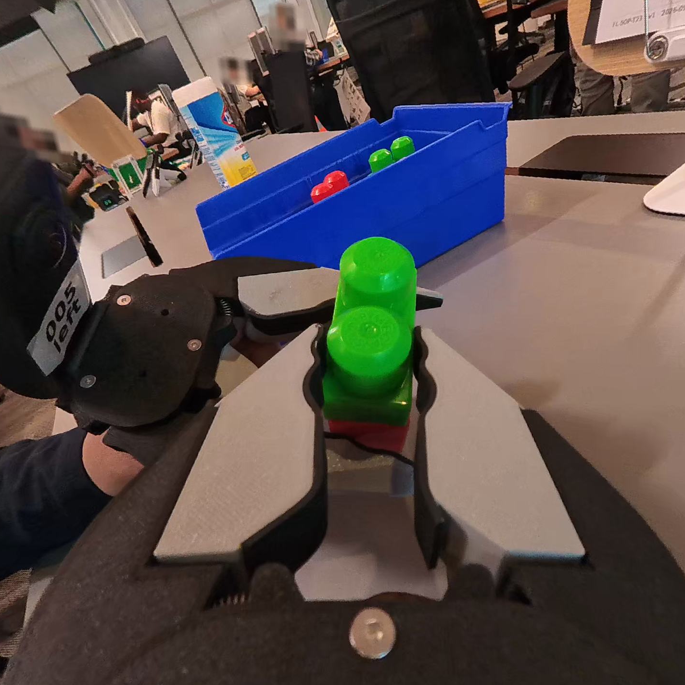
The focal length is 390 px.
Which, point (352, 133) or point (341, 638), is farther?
point (352, 133)

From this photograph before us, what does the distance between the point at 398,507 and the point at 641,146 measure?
46.9 cm

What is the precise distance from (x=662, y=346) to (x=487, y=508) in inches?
8.67

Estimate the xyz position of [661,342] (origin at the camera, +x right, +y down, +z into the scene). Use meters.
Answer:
(0.190, 0.000, 0.215)

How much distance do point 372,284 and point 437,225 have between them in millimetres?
264

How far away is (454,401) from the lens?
0.093 metres

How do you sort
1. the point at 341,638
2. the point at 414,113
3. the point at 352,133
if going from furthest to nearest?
the point at 352,133
the point at 414,113
the point at 341,638

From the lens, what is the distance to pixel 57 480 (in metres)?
0.245

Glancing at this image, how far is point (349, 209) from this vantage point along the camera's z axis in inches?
12.70

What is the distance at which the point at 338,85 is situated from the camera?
4.436 metres

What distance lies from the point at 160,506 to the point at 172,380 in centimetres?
9.9

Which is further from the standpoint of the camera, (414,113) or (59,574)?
(414,113)

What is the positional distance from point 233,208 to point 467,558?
0.489m

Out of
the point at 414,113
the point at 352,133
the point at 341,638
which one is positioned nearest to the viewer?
the point at 341,638

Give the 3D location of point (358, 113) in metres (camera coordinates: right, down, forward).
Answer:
(0.193, -2.314, 4.085)

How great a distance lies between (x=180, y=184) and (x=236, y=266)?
1.411 meters

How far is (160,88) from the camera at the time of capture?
299.4 cm

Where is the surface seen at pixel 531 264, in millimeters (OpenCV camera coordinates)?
(162, -66, 321)

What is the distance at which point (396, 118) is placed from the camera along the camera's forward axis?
1.654 feet

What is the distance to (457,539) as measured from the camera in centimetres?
6.5

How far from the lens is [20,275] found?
0.391 ft

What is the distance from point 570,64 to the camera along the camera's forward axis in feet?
6.574
